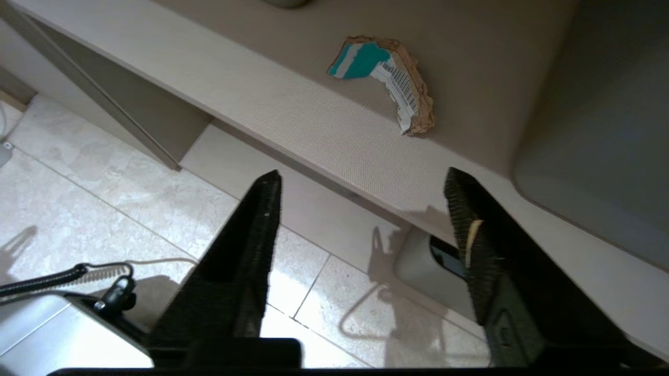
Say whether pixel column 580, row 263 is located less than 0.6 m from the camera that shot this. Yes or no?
Yes.
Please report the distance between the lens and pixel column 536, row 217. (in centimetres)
28.0 cm.
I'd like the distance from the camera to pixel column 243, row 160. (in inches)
28.8 in.
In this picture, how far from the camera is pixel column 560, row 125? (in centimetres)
23.1 cm.
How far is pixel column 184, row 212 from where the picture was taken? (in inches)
28.7 in.
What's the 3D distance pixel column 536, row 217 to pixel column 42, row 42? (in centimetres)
55.2 cm.
